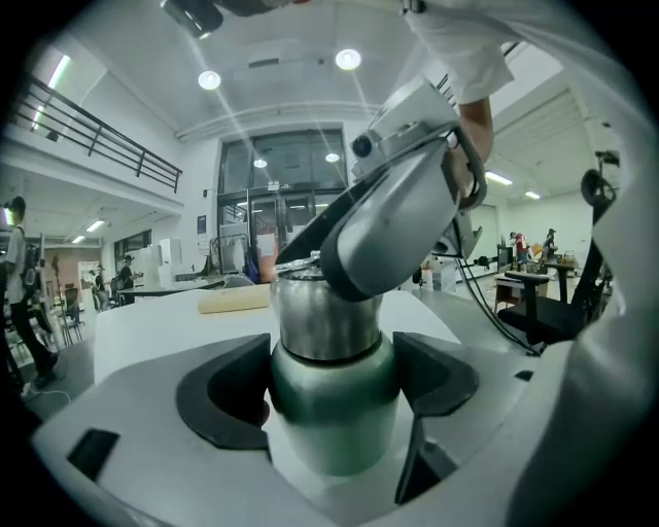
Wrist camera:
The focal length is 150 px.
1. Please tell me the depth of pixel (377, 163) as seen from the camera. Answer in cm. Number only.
11.1
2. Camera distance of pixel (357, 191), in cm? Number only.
11.9
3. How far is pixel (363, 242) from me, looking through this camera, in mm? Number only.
39
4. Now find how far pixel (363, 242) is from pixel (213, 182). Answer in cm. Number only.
458.5
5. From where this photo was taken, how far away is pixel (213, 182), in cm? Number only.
303.5
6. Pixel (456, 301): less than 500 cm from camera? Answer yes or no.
Yes.
